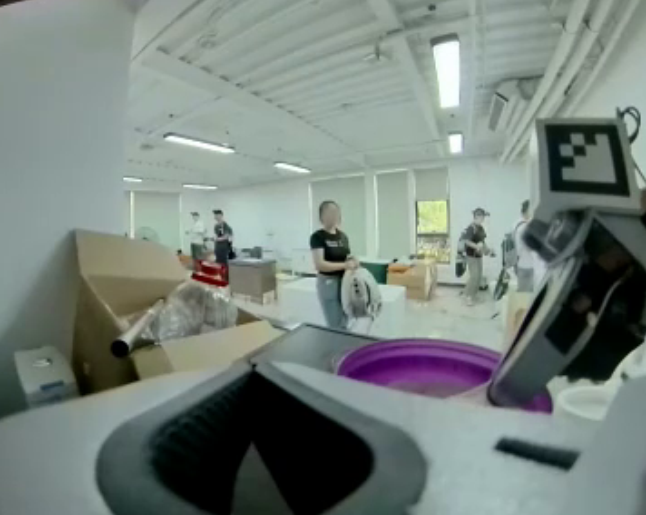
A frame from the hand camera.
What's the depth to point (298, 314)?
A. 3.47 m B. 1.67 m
A. 3.47 m
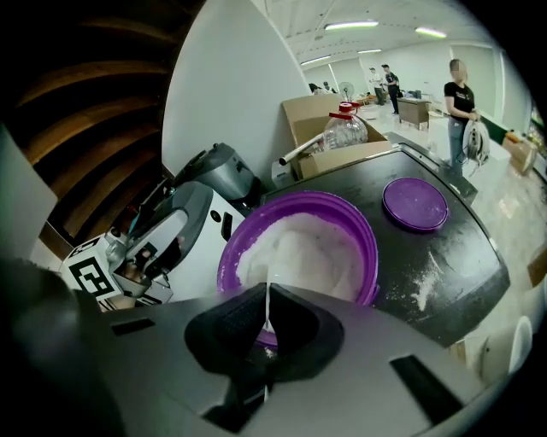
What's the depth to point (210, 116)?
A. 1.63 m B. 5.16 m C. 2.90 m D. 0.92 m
D. 0.92 m
